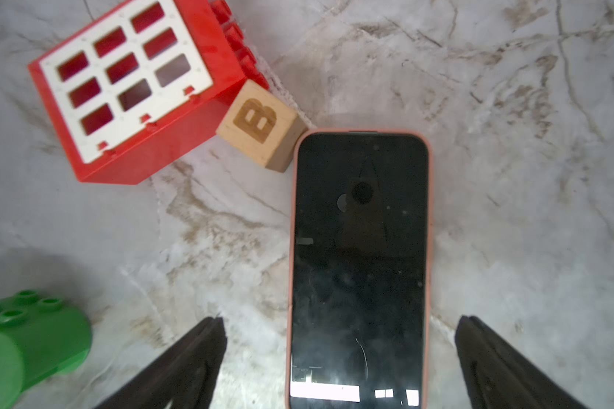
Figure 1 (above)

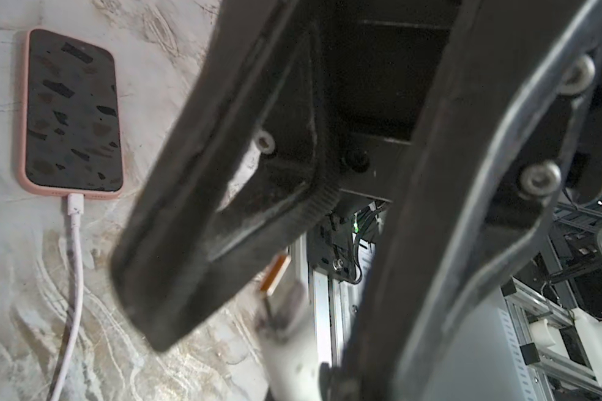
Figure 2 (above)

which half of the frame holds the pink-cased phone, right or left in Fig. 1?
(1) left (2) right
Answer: (2) right
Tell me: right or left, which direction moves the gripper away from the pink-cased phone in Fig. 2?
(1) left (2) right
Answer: (2) right
